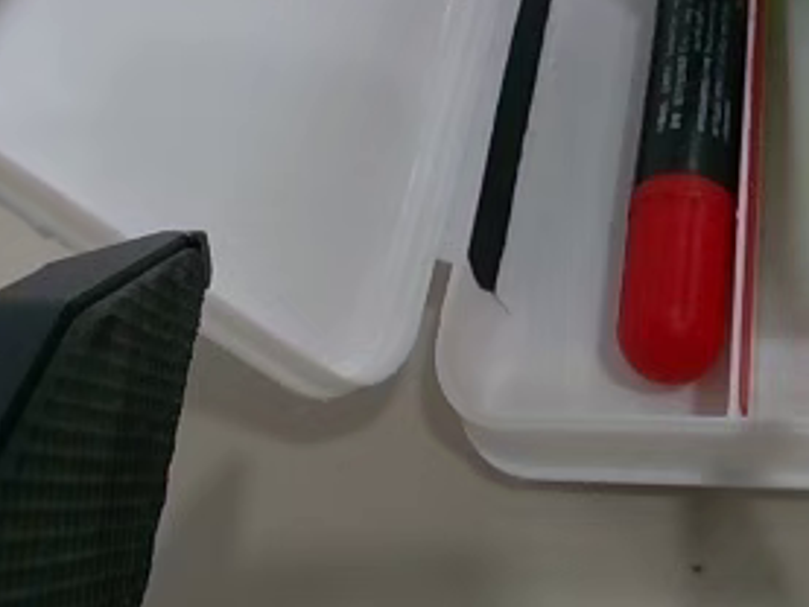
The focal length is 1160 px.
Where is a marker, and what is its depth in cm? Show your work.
Location: (679, 240)
Endpoints: (643, 126), (737, 133)
Apparent size = sqrt((737 - 643)^2 + (133 - 126)^2) = 94 px
True size: about 1.5 cm
Depth = focal length * true size / apparent size = 1160 * 1.5 / 94 = 18.5 cm
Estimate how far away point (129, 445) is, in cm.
8.4
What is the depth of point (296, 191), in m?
0.175
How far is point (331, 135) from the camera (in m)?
0.184
